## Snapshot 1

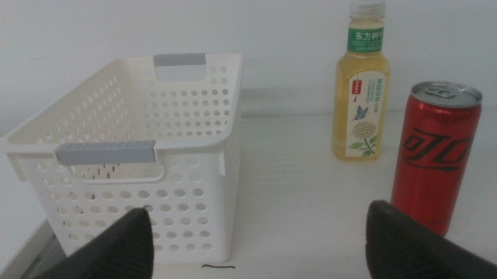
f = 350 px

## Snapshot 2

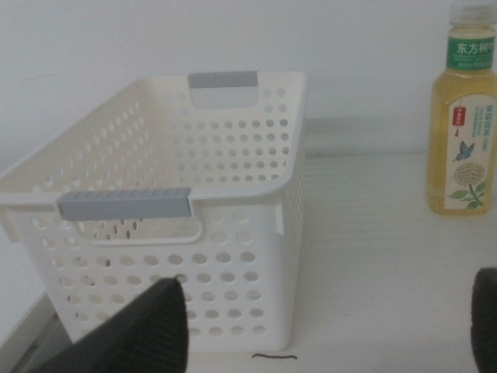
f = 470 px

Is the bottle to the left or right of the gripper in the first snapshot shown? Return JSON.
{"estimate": "right"}

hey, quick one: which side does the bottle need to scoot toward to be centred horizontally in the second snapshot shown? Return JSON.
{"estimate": "left"}

